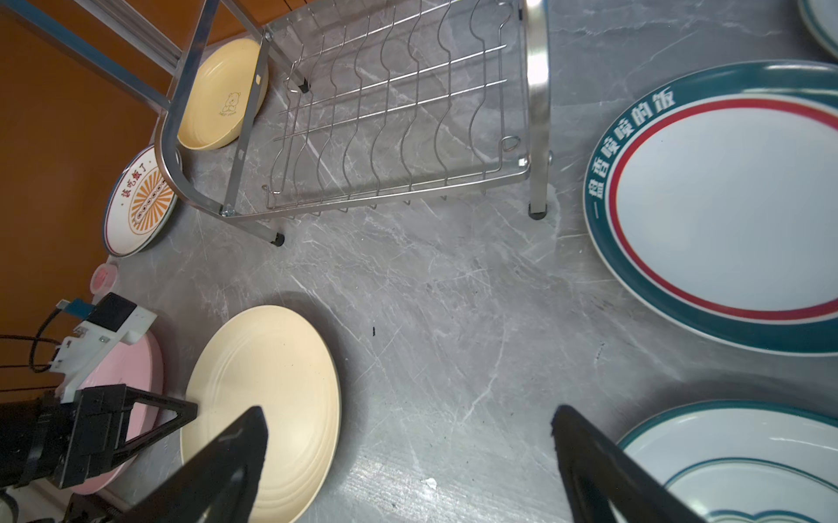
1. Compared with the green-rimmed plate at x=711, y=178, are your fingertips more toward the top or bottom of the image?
bottom
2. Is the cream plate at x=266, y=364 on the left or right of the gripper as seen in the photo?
left
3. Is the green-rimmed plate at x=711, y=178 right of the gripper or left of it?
right
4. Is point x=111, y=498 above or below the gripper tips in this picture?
below
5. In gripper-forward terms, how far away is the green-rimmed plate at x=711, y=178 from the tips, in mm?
approx. 162mm
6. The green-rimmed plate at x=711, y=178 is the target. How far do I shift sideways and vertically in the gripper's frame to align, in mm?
right: 235mm, up: 34mm
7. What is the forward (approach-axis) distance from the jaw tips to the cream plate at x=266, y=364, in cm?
approx. 18.4cm
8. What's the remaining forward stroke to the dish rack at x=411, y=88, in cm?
approx. 35.4cm
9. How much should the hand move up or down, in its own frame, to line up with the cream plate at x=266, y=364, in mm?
down: 167mm
